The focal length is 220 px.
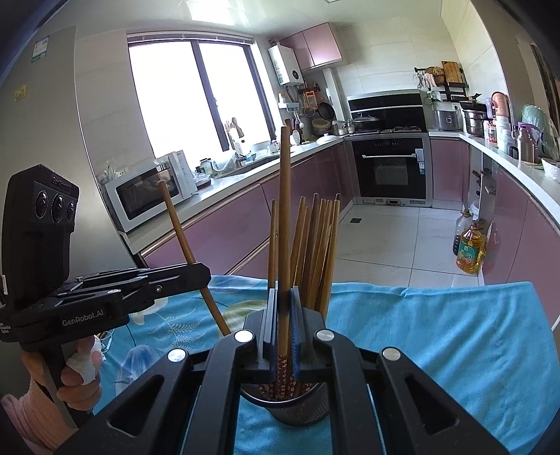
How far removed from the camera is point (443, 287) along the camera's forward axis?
1.050 meters

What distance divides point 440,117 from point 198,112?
2.273 m

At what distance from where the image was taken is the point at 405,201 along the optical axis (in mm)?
2000

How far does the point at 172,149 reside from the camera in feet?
4.374

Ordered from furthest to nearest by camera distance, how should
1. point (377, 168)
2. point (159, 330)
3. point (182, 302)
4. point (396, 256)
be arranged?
point (377, 168)
point (396, 256)
point (182, 302)
point (159, 330)

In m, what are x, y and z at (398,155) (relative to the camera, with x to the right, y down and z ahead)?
(1.163, -0.867, 1.779)

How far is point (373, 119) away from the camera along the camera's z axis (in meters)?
1.877

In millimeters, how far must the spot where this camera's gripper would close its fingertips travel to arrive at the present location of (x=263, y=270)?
1096

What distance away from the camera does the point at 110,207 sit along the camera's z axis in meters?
0.728

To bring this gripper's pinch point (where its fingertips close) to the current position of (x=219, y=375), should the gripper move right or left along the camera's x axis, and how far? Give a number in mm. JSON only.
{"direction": "left", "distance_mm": 21}

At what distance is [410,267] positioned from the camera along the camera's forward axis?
4.255ft

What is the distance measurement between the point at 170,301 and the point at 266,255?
0.810 m

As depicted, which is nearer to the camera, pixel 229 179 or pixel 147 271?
pixel 147 271

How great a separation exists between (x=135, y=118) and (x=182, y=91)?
1.798 feet

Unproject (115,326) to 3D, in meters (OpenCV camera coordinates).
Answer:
(-0.089, 0.045, 0.083)

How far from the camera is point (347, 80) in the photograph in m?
2.024

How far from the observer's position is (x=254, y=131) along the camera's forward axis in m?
2.048

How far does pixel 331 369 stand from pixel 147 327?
1.473ft

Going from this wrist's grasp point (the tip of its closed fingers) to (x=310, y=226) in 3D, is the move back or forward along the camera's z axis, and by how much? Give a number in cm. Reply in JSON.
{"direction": "forward", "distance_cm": 5.3}

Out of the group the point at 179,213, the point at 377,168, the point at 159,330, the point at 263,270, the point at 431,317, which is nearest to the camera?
the point at 431,317

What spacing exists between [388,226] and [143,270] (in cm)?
200.8

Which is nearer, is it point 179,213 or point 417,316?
point 417,316

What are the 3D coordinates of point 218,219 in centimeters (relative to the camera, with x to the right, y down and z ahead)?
(-28.9, -10.4, 95.7)

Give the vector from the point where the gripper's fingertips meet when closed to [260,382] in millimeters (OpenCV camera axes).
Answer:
(-9, 16, -61)

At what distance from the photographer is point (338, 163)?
197.8 cm

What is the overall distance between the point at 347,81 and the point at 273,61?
3.088 feet

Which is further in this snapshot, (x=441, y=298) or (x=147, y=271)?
(x=441, y=298)
